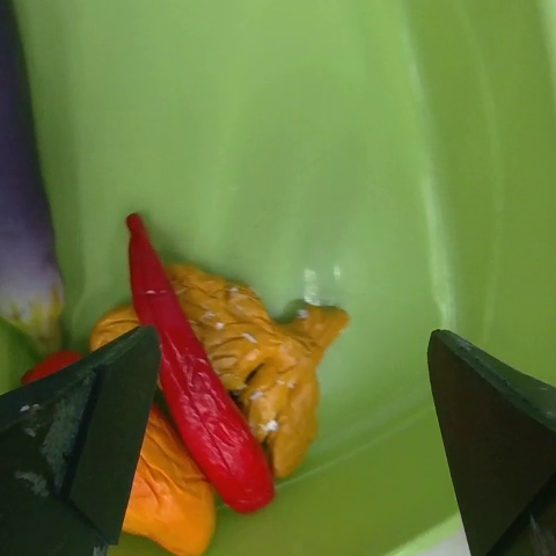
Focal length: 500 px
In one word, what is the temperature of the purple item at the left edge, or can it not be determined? Indeterminable
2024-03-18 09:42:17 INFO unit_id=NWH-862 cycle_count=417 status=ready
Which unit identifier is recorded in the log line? NWH-862
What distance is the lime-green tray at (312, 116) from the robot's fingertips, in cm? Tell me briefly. The lime-green tray at (312, 116) is located 15.5 centimetres from the end effector's fingertips.
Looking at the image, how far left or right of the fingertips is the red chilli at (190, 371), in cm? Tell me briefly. Measured left/right from the fingertips, the red chilli at (190, 371) sits 4.3 centimetres left.
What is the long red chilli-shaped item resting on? Wrinkled orange-yellow items
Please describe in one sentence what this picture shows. The picture shows a robot gripper's two dark fingers over a green container holding a long red chilli-shaped item, wrinkled orange and yellow items, and part of a purple, eggplant-like item.
